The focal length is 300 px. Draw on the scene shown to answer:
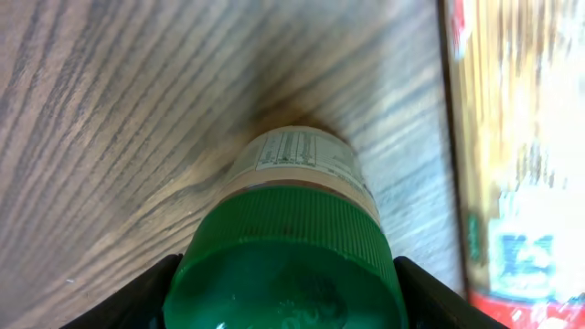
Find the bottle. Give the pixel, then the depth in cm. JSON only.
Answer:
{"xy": [297, 184], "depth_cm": 8.7}

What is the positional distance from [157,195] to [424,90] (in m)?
0.147

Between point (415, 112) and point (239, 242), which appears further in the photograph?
point (415, 112)

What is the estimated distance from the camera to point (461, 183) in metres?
0.142

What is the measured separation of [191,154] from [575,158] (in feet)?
0.542

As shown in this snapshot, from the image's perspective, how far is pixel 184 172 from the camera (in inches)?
6.22

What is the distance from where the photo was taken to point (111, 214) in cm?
17.3

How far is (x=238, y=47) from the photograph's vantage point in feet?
0.428

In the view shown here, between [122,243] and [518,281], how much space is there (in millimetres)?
218

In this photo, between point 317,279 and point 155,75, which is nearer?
point 317,279

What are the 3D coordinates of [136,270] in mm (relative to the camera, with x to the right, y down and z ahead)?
(-99, 70, 191)

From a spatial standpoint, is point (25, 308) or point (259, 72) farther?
point (25, 308)

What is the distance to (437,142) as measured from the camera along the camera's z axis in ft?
0.465

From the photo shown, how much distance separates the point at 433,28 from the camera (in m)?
0.122

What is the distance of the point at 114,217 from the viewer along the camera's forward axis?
6.85 inches

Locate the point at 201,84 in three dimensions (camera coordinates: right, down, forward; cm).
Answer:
(-4.1, -3.7, 13.8)

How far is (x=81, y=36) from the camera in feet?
0.436

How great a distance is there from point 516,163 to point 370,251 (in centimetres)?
8.7
